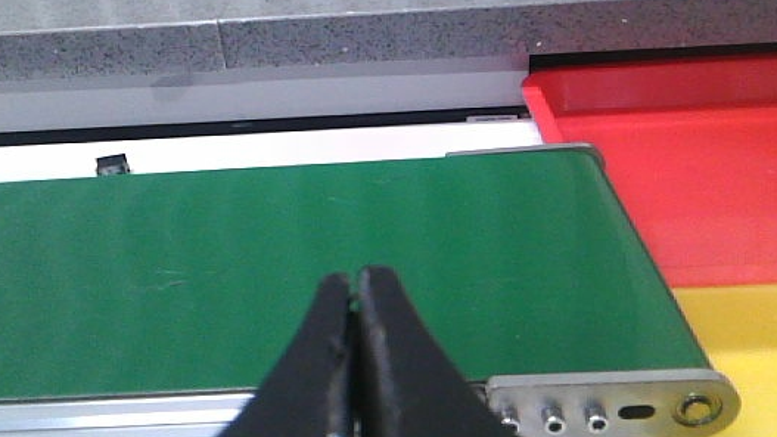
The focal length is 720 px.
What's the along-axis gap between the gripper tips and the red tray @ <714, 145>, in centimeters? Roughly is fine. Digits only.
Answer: 36
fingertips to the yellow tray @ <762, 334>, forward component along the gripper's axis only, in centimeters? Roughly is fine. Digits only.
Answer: 18
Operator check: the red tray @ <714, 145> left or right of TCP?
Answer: right
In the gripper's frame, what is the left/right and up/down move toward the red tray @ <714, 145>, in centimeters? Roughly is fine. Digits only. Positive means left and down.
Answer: (-24, 11)
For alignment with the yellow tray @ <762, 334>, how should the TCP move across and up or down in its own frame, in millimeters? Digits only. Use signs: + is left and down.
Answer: (-179, 130)
